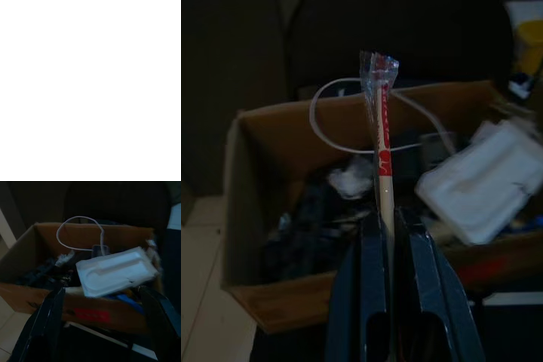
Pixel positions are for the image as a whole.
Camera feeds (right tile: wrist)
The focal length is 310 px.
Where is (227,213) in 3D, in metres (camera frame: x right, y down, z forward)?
(-0.152, 0.036, 0.353)

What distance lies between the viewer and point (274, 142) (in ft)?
1.73

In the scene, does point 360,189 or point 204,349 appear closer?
point 360,189

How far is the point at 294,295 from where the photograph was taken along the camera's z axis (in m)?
0.33

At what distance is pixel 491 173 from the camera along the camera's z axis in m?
0.40

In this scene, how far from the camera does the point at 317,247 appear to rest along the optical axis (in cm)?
40.6

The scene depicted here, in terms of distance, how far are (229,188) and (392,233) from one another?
331 mm

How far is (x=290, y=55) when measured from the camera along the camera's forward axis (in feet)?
1.75

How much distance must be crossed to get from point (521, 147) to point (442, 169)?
127 mm

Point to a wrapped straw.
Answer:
(381, 144)

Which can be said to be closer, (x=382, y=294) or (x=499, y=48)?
(x=382, y=294)

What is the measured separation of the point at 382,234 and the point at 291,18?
20.99 inches

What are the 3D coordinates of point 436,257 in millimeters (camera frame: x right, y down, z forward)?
(19, 19, 77)

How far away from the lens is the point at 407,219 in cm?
9.0

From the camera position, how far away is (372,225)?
0.289 ft

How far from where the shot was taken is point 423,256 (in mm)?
76

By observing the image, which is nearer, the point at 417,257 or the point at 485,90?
the point at 417,257

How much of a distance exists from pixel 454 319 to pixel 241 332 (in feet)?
2.92
